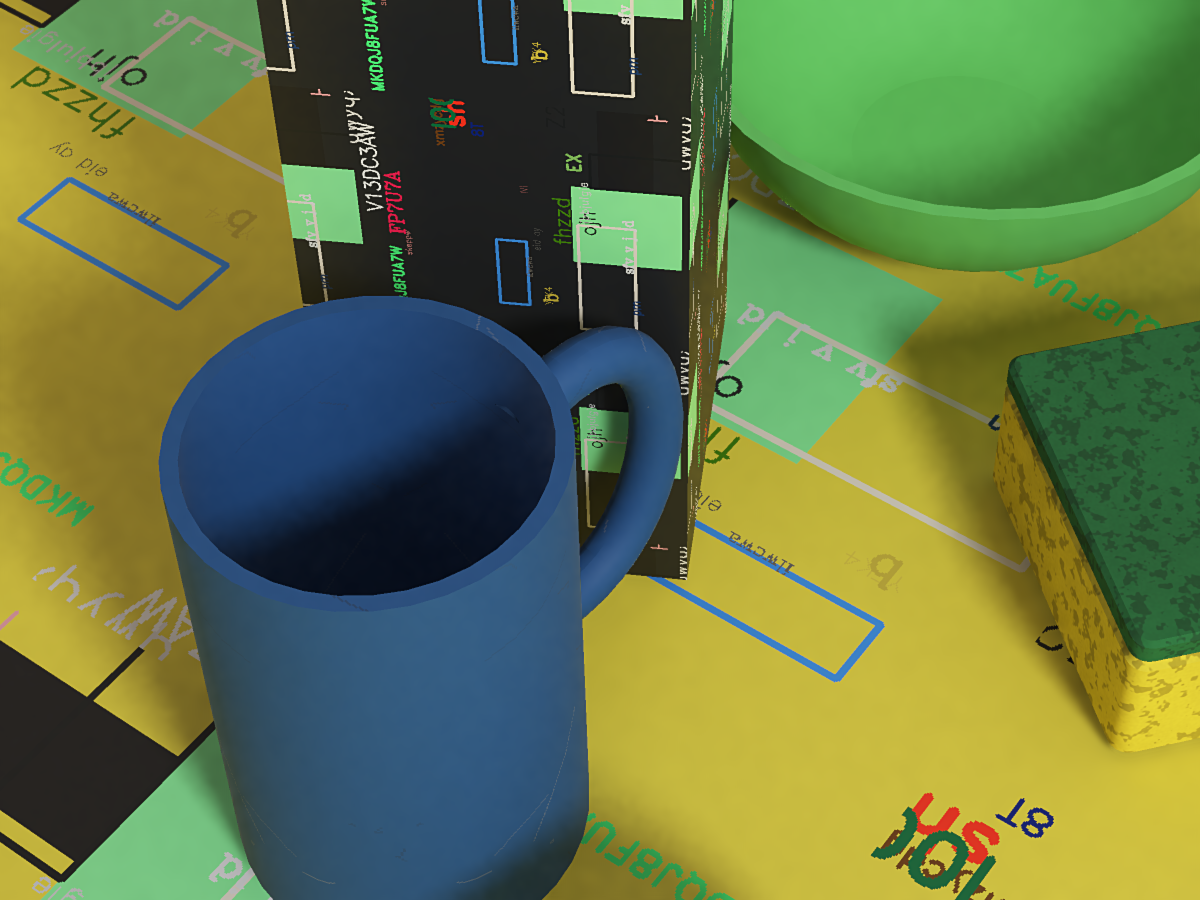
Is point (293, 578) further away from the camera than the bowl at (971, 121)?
No.

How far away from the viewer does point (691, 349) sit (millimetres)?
477

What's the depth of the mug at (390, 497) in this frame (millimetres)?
470

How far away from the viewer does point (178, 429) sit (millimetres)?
417

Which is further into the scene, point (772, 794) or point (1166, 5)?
point (1166, 5)

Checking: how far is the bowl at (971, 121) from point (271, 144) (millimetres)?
161

